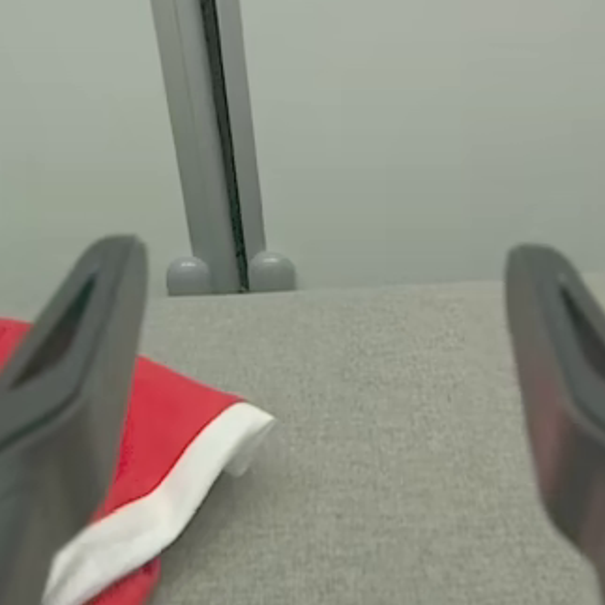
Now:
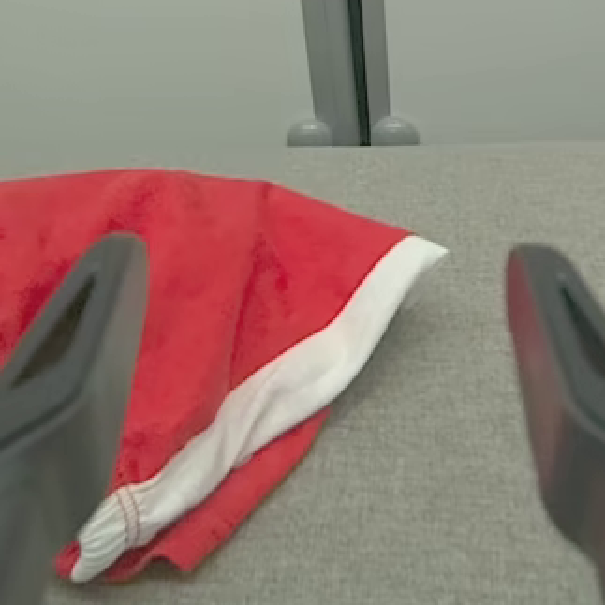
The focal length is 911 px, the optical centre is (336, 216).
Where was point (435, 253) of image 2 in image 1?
[261, 421]
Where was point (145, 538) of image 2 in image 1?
out of view
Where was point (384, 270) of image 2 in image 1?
[209, 437]
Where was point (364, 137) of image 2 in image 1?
[241, 275]
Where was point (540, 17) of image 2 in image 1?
[402, 154]
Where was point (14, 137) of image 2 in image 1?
out of view
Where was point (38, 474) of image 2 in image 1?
on the gripper
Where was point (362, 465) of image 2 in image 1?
out of view
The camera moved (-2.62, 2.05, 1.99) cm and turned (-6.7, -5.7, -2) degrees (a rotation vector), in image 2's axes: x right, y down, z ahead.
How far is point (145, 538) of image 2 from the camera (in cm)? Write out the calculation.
Match in image 1: out of view, so can't triangulate
Estimated depth ≈ 22.5 cm
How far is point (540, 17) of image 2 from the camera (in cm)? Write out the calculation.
Match in image 1: (402, 154)
Lens distortion: small
Corrected for the turn = (402, 154) rotated by (6.7, 5.7, 2) degrees = (500, 48)
Shift in x = 500 − 540 = -40 px
Pixels from centre = 500 − 336 = 164 px
Depth = (focal length × move right − pixels from centre × move ahead) / shift = (911 × (-2.62) − 164 × 1.99) / (-40) = (-2386.82 − 326.36) / (-40) = -2713.18 / (-40) = 67.8 cm
